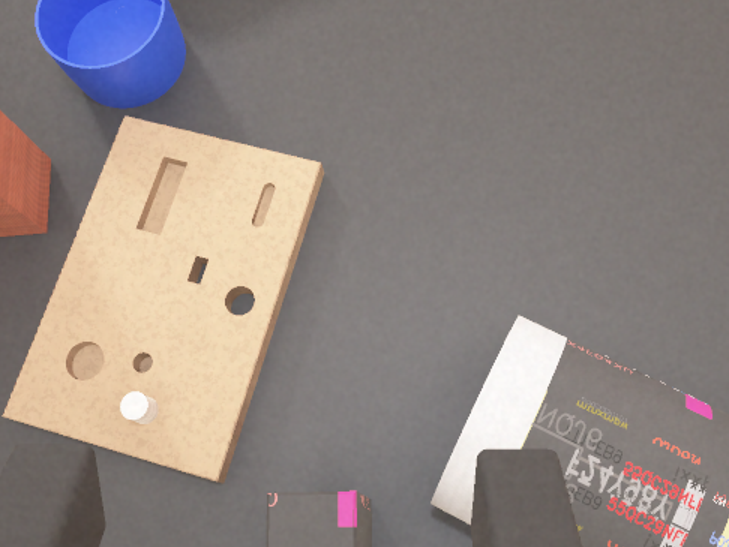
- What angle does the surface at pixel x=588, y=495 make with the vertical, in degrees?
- 70°.
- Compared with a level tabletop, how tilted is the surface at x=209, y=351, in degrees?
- 0°.
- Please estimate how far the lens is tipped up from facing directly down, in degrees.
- 16°.
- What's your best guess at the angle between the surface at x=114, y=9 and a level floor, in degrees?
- 1°.
